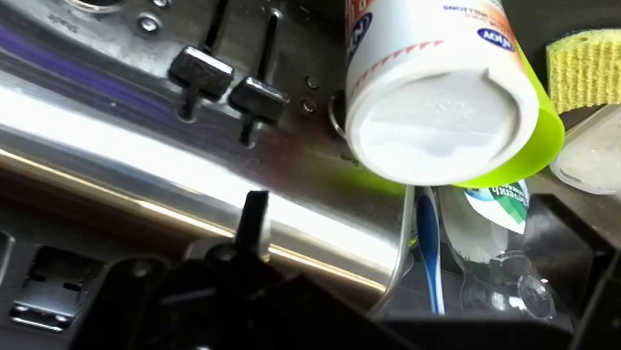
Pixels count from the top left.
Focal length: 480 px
Ignore everything else; how wide is the white lid located at <439, 125>?
A: 7.7 cm
B: 4.2 cm

A

How far is the white lid located at <439, 125> from where the picture was taken?
A: 20.0 cm
B: 13.2 cm

A

